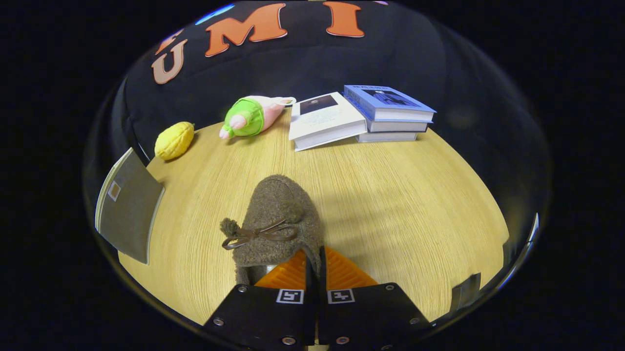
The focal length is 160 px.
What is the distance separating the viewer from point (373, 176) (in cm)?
28.0

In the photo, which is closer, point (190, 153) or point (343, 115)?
point (343, 115)

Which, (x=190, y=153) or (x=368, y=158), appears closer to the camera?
(x=368, y=158)

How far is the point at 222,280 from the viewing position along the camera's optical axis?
6.48 inches

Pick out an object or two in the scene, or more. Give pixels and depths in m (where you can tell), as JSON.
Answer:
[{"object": "white book", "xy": [326, 121], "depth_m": 0.326}, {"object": "yellow plush", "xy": [174, 140]}, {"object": "brown fuzzy slipper-style shoe", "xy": [277, 219], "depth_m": 0.140}, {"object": "green-and-pink plush toy", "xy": [250, 117], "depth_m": 0.325}, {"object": "grey lid-like flat panel", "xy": [128, 207]}, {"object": "wooden table", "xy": [400, 204], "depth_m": 0.236}]

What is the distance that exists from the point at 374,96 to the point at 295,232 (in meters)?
0.370

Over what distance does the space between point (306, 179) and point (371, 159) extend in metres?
0.140

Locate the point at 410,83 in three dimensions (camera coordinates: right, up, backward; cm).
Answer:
(42.8, 51.6, -49.4)

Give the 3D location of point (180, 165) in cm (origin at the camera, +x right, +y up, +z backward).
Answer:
(-43.8, 6.0, -37.2)

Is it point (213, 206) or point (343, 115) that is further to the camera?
point (343, 115)

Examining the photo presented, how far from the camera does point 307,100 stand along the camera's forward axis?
1.530 feet

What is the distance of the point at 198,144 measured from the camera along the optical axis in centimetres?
43.6

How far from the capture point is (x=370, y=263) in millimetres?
177

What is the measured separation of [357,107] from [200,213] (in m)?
0.441

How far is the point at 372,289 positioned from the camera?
6.5 centimetres

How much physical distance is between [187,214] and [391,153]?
0.465 m

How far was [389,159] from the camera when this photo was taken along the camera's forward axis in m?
0.305

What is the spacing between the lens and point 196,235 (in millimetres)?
218
